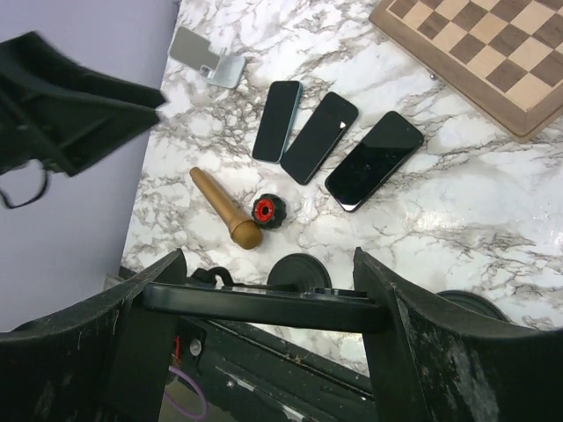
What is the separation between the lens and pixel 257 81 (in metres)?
0.664

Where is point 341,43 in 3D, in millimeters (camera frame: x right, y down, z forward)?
(95, -278, 563)

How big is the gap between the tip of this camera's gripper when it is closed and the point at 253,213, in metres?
0.430

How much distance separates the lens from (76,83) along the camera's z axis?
29.6 centimetres

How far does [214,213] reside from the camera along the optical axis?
0.675 m

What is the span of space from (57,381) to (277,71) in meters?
0.645

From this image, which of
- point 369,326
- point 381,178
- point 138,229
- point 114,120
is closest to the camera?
point 369,326

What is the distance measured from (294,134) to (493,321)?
1.768 ft

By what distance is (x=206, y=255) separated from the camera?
0.670 meters

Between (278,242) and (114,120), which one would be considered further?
(278,242)

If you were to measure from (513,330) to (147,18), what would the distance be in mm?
1033

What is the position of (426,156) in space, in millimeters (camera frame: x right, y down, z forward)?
(187, -75, 453)

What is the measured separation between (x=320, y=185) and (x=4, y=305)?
2.288 feet

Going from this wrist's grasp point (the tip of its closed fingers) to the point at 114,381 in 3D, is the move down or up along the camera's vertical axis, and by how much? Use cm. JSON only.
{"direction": "down", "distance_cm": 2.2}

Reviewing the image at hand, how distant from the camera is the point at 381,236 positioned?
1.546 feet

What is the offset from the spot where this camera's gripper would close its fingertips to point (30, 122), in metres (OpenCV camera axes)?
(-0.178, -0.085, 0.099)

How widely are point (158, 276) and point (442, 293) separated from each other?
0.384 meters

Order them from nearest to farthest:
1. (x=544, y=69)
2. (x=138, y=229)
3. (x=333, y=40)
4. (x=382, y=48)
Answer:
(x=544, y=69) < (x=382, y=48) < (x=333, y=40) < (x=138, y=229)

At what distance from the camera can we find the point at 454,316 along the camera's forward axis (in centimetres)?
7.7

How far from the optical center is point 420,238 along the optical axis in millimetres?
440

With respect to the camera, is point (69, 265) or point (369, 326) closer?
point (369, 326)

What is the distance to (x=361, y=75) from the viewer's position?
1.739 ft

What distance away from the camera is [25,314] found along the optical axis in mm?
738

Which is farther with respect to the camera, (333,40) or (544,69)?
(333,40)

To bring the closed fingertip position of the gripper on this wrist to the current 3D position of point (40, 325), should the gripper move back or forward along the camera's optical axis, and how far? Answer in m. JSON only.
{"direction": "back", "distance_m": 0.075}

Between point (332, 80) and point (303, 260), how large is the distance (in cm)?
29.5

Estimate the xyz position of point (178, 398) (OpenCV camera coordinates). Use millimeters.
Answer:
(-201, 353, 650)
